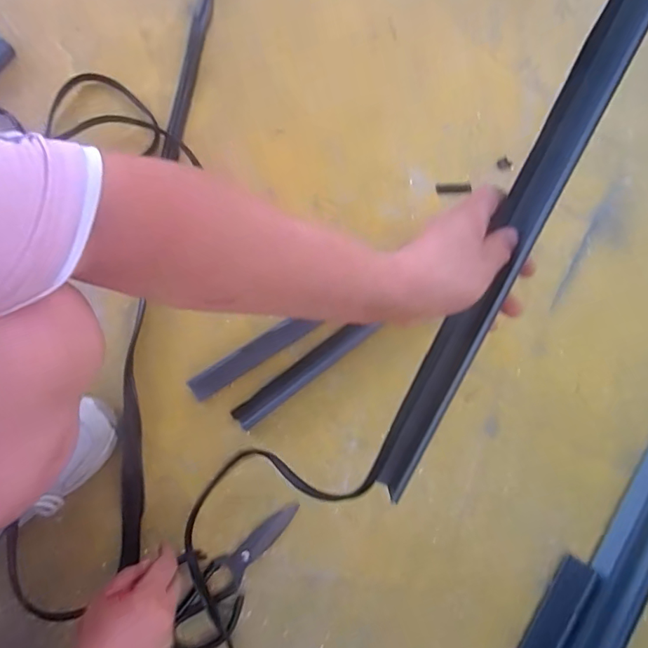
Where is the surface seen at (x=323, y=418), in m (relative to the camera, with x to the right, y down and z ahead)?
(-0.001, 0.120, 0.632)

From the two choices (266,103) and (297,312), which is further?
(266,103)

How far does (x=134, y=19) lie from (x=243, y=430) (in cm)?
64.9

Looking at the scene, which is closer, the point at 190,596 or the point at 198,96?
the point at 190,596

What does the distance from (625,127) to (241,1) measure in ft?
2.075

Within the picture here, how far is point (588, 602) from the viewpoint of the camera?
582 mm

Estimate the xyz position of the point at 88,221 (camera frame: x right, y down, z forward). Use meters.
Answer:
(-0.134, -0.058, 0.273)

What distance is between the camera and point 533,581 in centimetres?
59.9

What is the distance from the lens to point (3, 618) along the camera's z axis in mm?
567

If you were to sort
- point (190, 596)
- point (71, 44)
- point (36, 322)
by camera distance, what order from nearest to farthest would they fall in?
point (36, 322), point (190, 596), point (71, 44)

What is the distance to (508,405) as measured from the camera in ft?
2.103

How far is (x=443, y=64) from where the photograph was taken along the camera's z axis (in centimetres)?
75.8

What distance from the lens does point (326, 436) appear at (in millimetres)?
629

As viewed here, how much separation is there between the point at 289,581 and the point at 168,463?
7.88 inches

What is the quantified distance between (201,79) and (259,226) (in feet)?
1.735

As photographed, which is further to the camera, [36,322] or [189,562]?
[189,562]

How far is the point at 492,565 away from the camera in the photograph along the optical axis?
60.1cm

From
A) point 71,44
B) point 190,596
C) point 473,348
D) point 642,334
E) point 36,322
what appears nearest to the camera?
point 36,322

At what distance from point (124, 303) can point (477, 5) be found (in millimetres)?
717

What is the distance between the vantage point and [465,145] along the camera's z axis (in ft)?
2.424

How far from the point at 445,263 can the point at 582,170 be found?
0.496 metres

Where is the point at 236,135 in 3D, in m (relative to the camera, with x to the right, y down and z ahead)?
(-0.131, -0.280, 0.720)

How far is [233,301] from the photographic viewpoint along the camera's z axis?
34.2 cm
